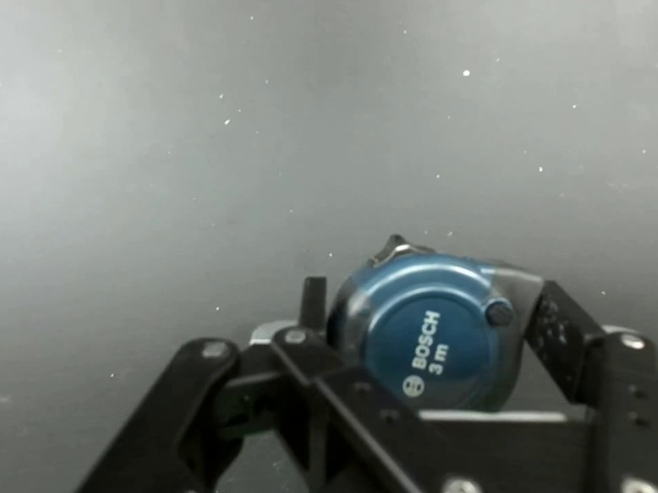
If you measured from the camera, would the measuring tape seen at (428,335) or the surface at (474,441) be closer? Answer: the surface at (474,441)
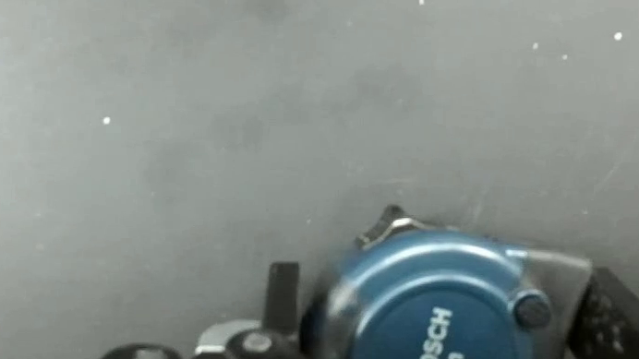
If you measured from the camera, would the surface at (427,179) or the measuring tape seen at (442,351) be closer? Answer: the measuring tape seen at (442,351)
